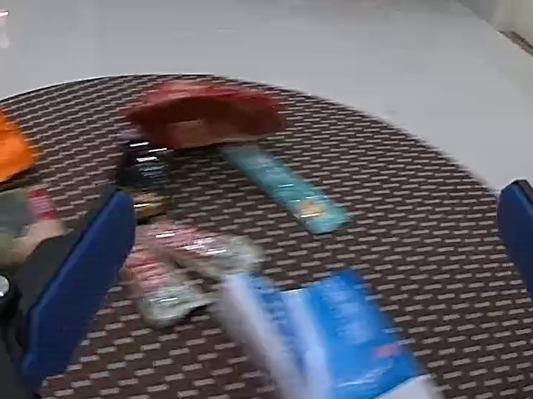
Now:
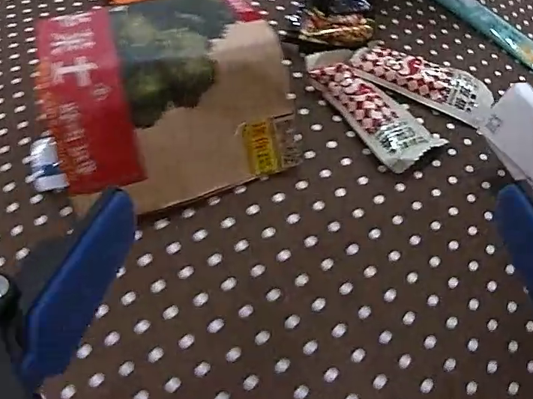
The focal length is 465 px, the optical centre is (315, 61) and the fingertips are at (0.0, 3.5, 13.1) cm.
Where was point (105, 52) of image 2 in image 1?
out of view
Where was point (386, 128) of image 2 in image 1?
[160, 291]
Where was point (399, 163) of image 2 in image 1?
[164, 321]
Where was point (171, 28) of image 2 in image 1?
out of view
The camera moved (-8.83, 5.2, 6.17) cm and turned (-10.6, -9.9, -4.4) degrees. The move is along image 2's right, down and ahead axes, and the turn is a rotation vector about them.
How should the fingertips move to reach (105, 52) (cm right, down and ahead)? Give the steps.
Match in image 1: out of view, so can't triangulate
Depth by eye ≈ 16.2 cm
Right of the camera ≈ -7.9 cm
Down from the camera ≈ -0.4 cm
Offset = (right, down, depth) - fingertips = (-7.9, -0.4, 16.2) - (0.0, 3.5, 13.1) = (-7.9, -3.9, 3.1) cm
Between the fingers? no
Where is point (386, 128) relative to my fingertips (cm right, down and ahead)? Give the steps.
Match in image 1: (160, 291)
Lens distortion: too large to triangulate
Depth by eye ≈ 20.1 cm
Right of the camera = (x - centre x) * depth / focal length = (386 - 315) * 20.1 / 465 = 3.1 cm
Down from the camera = (y - centre y) * depth / focal length = (128 - 61) * 20.1 / 465 = 2.9 cm
Offset = (right, down, depth) - fingertips = (3.1, 2.9, 20.1) - (0.0, 3.5, 13.1) = (3.1, -0.6, 7.0) cm
Between the fingers? no
